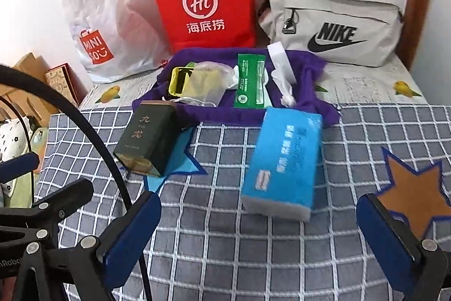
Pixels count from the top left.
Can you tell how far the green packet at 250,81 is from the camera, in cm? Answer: Depth: 44.3 centimeters.
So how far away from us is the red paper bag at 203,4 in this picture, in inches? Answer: The red paper bag at 203,4 sits about 18.6 inches away.
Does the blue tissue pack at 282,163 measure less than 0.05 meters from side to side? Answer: No
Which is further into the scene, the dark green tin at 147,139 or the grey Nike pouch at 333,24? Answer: The grey Nike pouch.
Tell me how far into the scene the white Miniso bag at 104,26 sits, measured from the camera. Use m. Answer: Close to 0.407 meters.
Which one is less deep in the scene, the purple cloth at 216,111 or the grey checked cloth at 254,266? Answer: The grey checked cloth is the nearer one.
